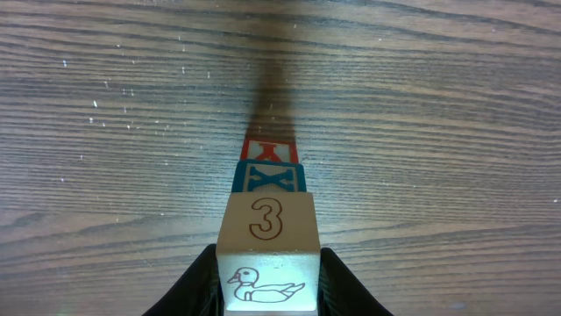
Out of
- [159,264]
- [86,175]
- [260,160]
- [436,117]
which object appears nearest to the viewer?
[260,160]

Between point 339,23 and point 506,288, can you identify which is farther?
point 506,288

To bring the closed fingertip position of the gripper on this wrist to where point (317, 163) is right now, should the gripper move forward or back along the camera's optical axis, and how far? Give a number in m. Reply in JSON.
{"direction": "forward", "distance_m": 0.077}

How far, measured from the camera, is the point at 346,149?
16.7 centimetres

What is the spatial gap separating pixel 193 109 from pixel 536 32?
0.569 ft

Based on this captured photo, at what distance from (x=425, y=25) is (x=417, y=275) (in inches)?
7.32

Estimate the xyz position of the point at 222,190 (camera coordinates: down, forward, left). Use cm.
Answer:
(2.1, 18.2, 3.6)

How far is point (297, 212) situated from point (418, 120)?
10.6cm

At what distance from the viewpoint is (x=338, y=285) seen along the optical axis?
70 millimetres

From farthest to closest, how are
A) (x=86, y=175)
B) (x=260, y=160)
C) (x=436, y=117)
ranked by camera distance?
(x=86, y=175) → (x=436, y=117) → (x=260, y=160)

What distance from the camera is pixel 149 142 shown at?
0.17 m

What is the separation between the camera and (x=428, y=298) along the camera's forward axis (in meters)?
0.24

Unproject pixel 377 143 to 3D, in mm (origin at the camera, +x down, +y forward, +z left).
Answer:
(-8, 164, -57)

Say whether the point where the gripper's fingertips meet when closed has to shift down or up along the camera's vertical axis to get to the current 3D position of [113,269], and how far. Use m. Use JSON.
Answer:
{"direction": "down", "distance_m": 0.054}

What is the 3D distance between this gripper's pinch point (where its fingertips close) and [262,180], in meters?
0.04

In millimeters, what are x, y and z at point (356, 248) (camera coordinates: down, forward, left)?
(68, 209, -58)

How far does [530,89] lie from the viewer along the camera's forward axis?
0.15m

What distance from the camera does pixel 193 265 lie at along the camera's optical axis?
3.01 inches

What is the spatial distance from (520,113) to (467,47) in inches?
2.10

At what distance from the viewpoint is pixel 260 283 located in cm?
8.1

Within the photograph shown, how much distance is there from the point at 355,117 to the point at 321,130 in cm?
2.0

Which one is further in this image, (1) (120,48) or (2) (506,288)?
(2) (506,288)

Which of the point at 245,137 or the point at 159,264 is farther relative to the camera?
the point at 159,264

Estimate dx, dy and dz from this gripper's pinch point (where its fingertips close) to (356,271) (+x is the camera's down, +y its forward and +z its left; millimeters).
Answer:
(55, 128, -62)

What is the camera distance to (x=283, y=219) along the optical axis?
3.40 inches

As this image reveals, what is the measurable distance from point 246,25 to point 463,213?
18.3cm

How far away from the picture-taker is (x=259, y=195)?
95mm
